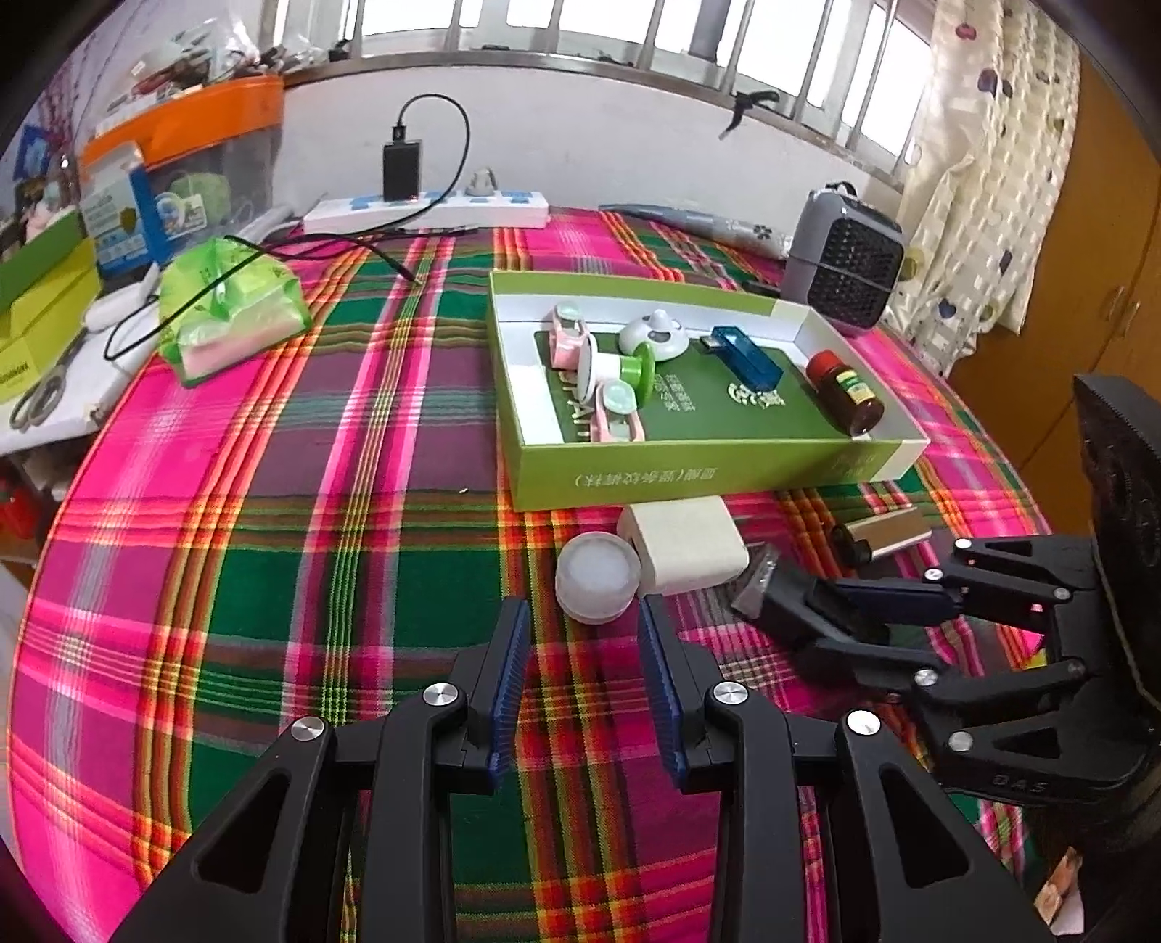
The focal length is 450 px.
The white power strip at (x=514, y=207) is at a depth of 37.3 centimeters.
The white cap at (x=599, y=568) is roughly 2.6 centimeters across.
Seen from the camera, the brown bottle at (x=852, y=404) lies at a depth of 23.0 centimeters.
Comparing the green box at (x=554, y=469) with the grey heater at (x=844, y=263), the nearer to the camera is the green box.
